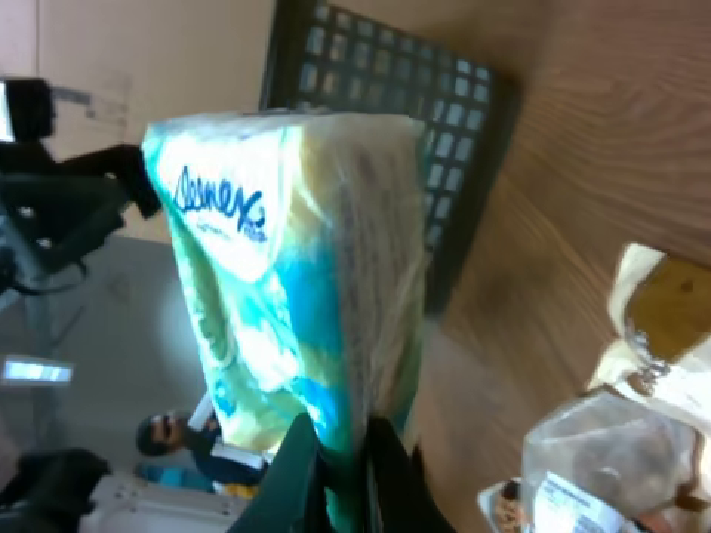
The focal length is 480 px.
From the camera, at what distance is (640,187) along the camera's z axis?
325mm

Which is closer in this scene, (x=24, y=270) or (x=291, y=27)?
(x=24, y=270)

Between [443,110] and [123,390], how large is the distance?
4.010 metres

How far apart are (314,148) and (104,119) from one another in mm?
965

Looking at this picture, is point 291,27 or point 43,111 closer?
point 43,111

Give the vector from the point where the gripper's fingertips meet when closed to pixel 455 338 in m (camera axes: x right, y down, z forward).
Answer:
(0.122, 0.053, 0.491)

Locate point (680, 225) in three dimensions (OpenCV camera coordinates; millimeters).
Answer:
(195, -24, 285)

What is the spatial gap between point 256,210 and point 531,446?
28.3 cm

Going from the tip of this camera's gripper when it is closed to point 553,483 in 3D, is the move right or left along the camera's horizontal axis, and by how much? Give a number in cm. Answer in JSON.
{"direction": "right", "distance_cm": 10.8}

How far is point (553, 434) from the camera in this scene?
0.942 feet

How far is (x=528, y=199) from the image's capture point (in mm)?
477

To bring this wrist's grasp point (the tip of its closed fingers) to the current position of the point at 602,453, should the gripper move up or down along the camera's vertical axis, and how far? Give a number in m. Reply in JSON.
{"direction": "down", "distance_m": 0.067}

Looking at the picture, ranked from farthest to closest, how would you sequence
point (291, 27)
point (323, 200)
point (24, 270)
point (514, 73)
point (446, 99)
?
point (514, 73) → point (446, 99) → point (291, 27) → point (24, 270) → point (323, 200)

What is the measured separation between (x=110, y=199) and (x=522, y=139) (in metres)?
0.407

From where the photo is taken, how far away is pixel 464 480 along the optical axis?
19.38 inches

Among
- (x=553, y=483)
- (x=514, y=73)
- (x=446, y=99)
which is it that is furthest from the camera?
(x=514, y=73)

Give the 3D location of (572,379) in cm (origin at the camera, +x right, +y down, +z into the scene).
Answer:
(16.1, 8.4, 35.5)

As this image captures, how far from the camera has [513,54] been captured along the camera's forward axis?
0.583 metres

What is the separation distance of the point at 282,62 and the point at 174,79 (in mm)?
487

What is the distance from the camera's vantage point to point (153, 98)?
0.872m

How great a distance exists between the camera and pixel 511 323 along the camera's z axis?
462 millimetres

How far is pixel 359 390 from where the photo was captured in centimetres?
7.7

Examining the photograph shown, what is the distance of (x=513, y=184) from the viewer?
517 mm

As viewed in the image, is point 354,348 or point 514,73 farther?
point 514,73

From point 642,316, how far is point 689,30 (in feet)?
0.664

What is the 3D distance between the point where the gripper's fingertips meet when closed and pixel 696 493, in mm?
218

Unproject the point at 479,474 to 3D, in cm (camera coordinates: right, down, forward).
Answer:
(12.0, 20.1, 46.4)
